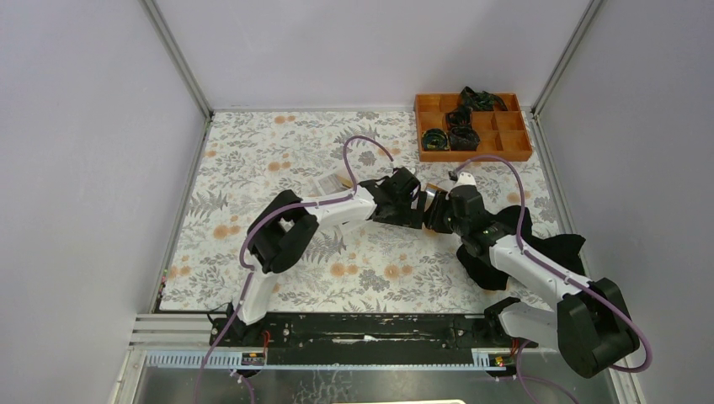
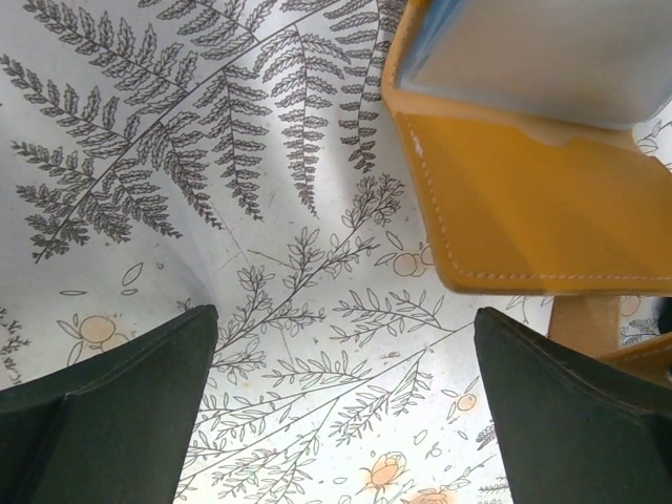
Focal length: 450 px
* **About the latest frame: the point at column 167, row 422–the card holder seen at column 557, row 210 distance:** 11.4 cm
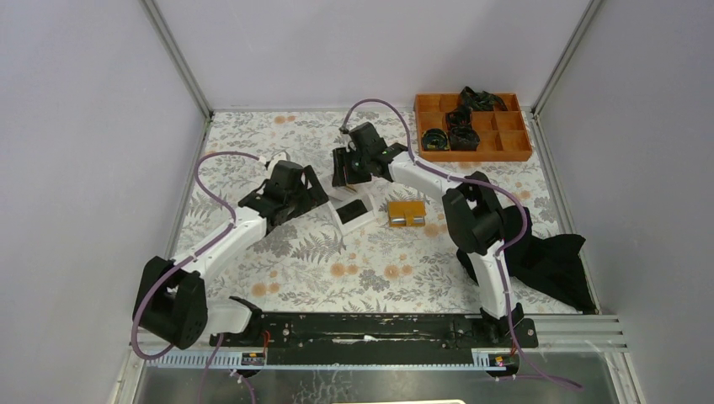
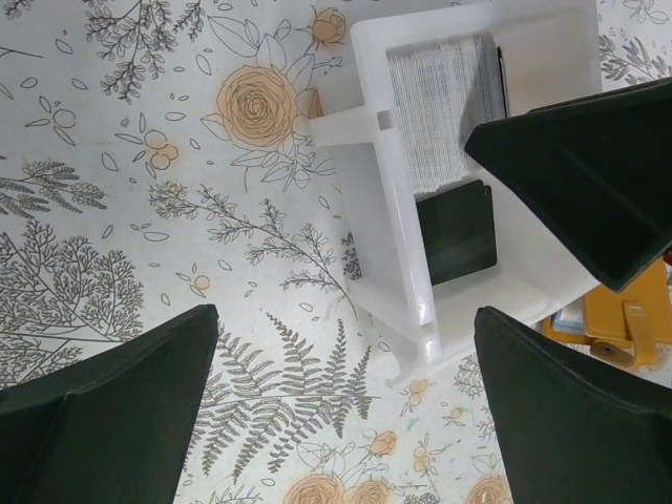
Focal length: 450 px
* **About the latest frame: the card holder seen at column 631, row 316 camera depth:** 30.8 cm
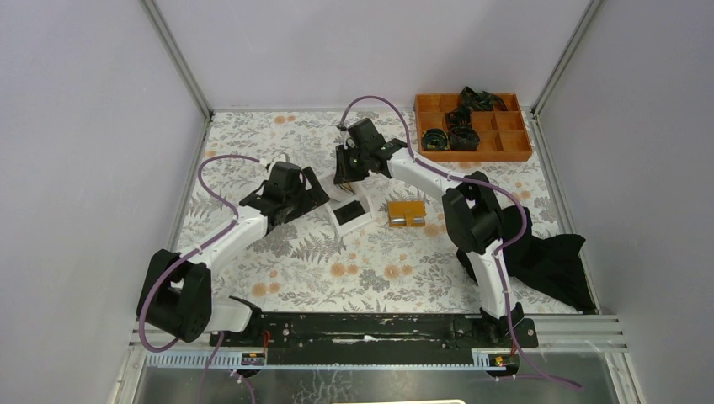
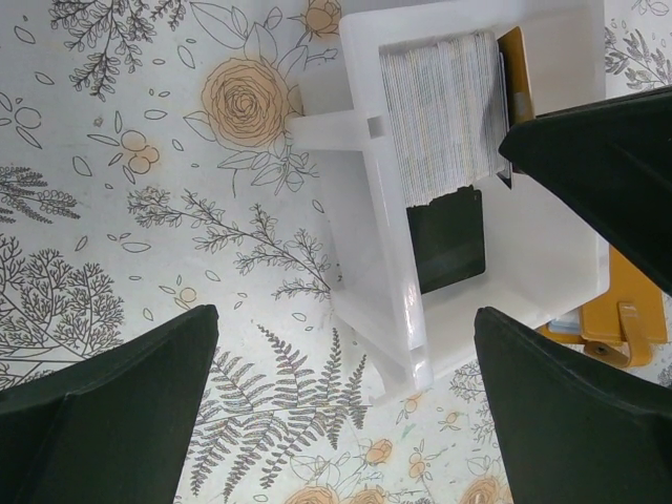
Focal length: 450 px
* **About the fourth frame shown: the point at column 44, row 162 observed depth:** 19.7 cm
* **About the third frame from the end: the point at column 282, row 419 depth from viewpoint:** 26.2 cm
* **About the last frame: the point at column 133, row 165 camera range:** 19.3 cm
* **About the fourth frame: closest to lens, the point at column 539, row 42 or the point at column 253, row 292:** The point at column 539, row 42
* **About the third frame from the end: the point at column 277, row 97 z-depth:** 22.8 cm
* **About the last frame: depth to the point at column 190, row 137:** 19.9 cm
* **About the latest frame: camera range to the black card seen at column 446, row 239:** 26.1 cm
